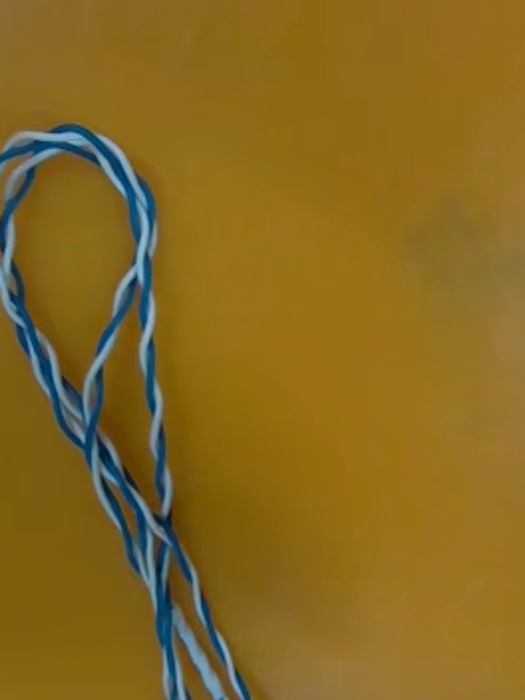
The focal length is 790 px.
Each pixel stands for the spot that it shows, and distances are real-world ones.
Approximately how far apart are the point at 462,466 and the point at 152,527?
0.054 metres

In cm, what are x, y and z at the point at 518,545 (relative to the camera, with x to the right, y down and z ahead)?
(4.6, 3.5, 13.7)

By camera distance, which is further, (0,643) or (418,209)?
(0,643)

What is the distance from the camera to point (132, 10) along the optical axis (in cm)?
12.0

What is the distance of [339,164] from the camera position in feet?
0.404

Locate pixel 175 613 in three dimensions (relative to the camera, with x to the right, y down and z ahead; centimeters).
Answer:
(-1.6, 4.8, 14.0)

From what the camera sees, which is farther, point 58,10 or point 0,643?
point 0,643

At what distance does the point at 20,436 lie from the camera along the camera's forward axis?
135mm

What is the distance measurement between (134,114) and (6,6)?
0.91 inches

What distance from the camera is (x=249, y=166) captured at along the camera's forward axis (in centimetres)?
12.4

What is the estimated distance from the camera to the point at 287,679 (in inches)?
5.71

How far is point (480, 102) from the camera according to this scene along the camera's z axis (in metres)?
0.120

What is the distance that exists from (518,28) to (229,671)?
0.392 feet

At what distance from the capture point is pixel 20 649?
0.145 metres

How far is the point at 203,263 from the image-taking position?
0.127 meters

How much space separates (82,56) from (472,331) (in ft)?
0.241

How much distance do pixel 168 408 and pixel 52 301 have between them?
0.025m

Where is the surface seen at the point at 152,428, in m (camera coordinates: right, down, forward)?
(-0.018, 0.013, 0.131)

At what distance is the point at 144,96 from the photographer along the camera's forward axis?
12.2 centimetres

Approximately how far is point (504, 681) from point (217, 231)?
0.327 ft

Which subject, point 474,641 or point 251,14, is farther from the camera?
point 474,641
